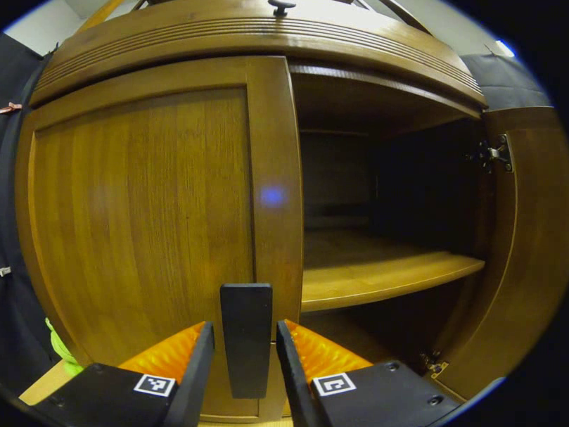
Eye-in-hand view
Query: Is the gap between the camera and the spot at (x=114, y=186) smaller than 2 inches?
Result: no
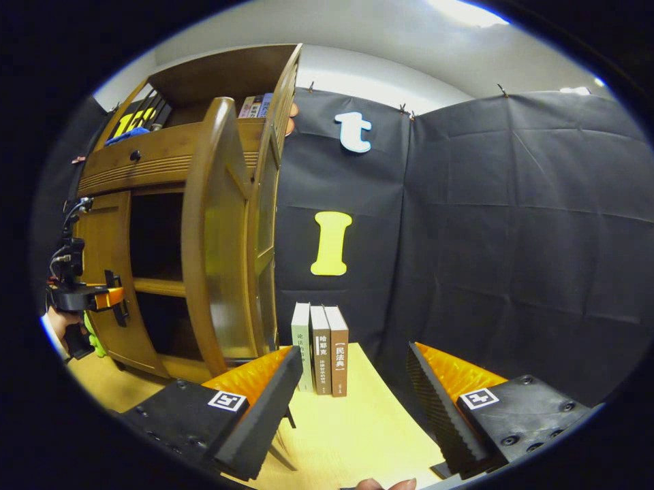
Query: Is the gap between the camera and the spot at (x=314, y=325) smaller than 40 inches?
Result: yes
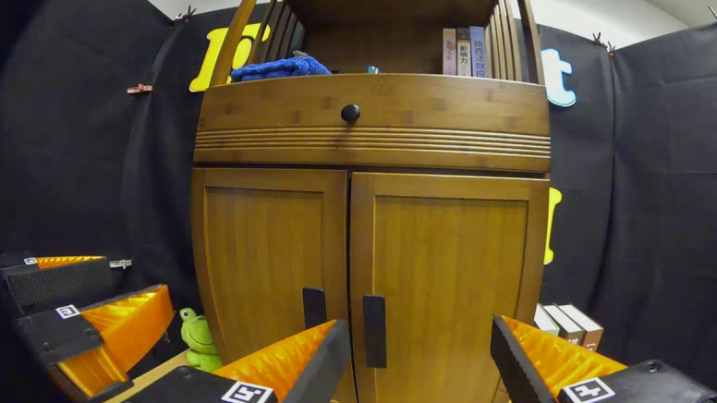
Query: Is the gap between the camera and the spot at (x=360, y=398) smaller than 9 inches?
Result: no
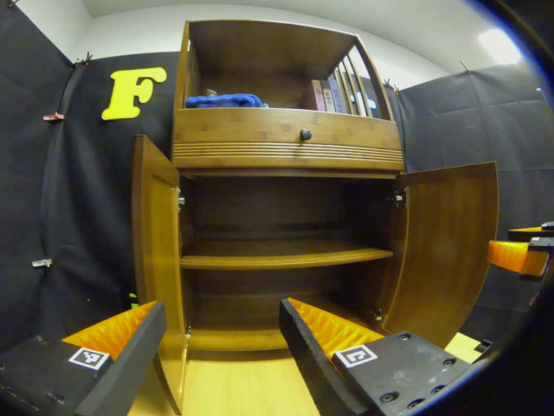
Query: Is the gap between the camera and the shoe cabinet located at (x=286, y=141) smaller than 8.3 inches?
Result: no
